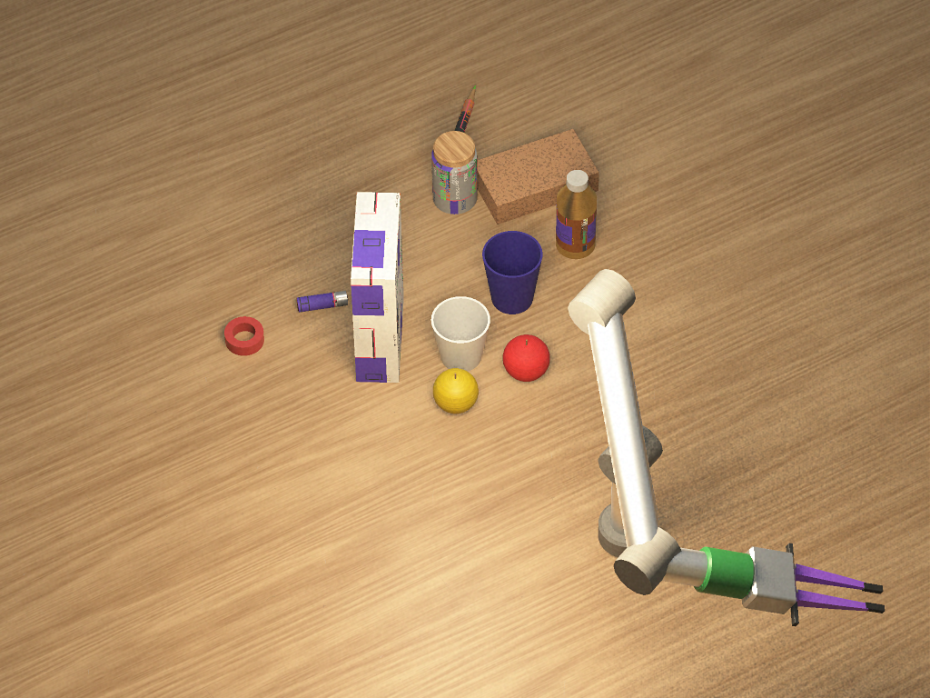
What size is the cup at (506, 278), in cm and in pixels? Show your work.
Real size ≈ 11.5 cm
Edges: (499, 311), (517, 231)
Size in pixels = sqrt((517 - 499)^2 + (311 - 231)^2) = 82 px
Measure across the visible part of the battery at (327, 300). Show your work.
Real size ≈ 7.1 cm
Edges: (297, 305), (347, 297)
Size in pixels = sqrt((347 - 297)^2 + (305 - 297)^2) = 51 px
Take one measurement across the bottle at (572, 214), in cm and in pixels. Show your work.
Real size ≈ 5.6 cm
Edges: (556, 214), (596, 214)
Size in pixels = 596 - 556 = 40 px
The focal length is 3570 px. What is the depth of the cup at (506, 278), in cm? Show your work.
Depth = focal length * real size / size in pixels = 3570 * 11.5 / 82 = 500.7 cm
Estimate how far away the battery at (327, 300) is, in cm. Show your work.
Depth = focal length * real size / size in pixels = 3570 * 7.1 / 51 = 497.0 cm
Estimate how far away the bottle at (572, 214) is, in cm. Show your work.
Depth = focal length * real size / size in pixels = 3570 * 5.6 / 40 = 499.8 cm
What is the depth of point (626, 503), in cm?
434.7
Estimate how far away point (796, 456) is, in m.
4.836
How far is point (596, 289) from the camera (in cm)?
439.0
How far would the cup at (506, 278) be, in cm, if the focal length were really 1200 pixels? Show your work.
Depth = focal length * real size / size in pixels = 1200 * 11.5 / 82 = 168.3 cm
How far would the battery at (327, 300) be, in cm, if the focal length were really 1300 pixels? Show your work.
Depth = focal length * real size / size in pixels = 1300 * 7.1 / 51 = 181.0 cm
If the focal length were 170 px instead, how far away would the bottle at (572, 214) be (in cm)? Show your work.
Depth = focal length * real size / size in pixels = 170 * 5.6 / 40 = 23.8 cm
